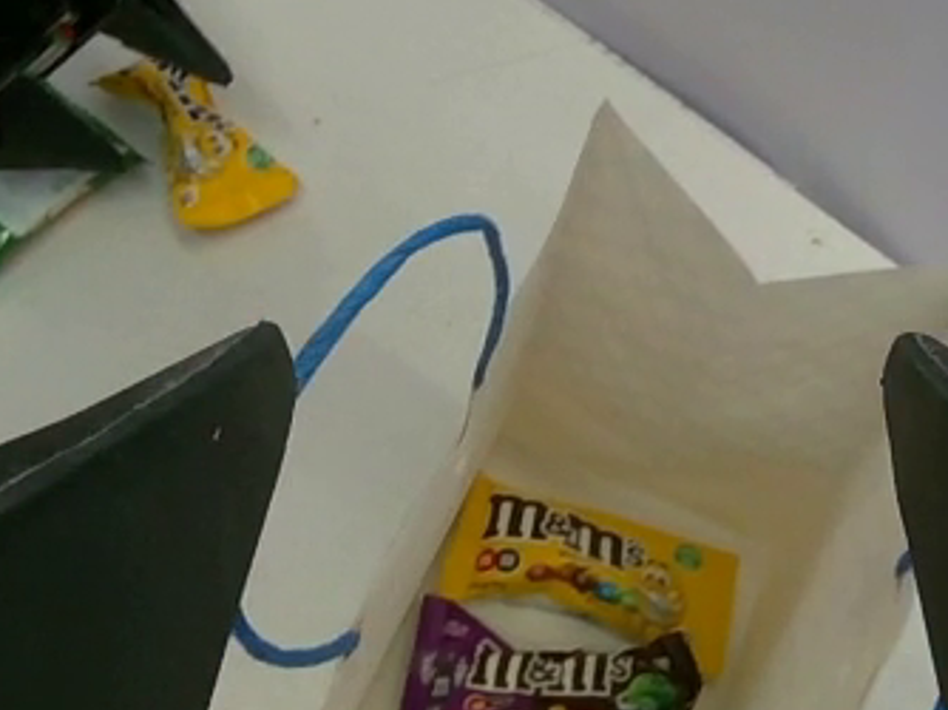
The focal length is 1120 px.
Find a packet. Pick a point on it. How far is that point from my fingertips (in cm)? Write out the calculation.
Where the fingertips would meet: pixel (586, 359), depth ≈ 14.9 cm
Packet: pixel (642, 580), depth ≈ 51.5 cm
Ahead = object depth − fingertip depth = 51.5 − 14.9 = 36.6 cm
Right of the fingertips ≈ 1.0 cm
Down from the fingertips ≈ 14.4 cm
Distance = √(ahead² + right² + down²) = √(36.6² + 1.0² + 14.4²) = 39.3 cm
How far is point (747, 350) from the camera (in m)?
0.390
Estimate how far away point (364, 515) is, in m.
0.535
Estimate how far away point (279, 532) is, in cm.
52.4
